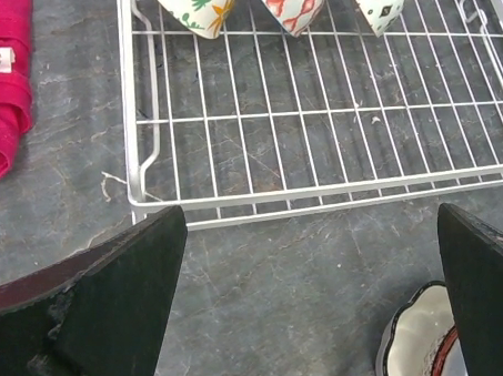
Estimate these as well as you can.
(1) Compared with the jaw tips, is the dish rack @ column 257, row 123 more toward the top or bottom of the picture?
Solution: The dish rack @ column 257, row 123 is closer to the top edge than the jaw tips.
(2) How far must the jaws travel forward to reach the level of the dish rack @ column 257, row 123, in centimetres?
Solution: Looks like 20 centimetres.
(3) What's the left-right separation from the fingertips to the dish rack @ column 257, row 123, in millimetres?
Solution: About 51 millimetres left, I think.
